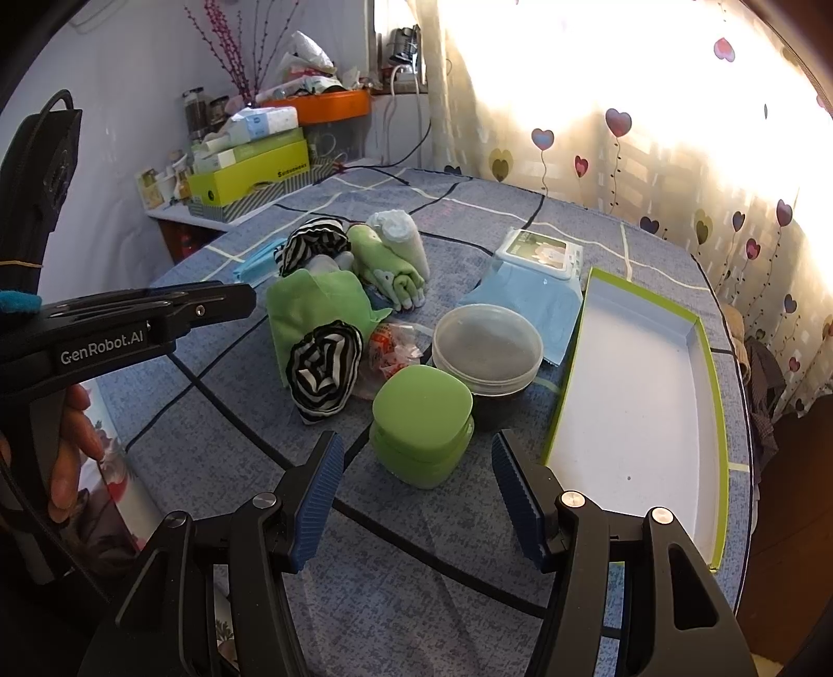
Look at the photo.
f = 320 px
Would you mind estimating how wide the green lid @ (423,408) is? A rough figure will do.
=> To fit around the green lid @ (423,408), the fingers should spread 47 millimetres.
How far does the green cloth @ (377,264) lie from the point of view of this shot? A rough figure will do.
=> The photo places the green cloth @ (377,264) at a depth of 278 millimetres.
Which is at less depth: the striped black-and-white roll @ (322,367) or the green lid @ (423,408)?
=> Between the green lid @ (423,408) and the striped black-and-white roll @ (322,367), the nearer to the camera turns out to be the green lid.
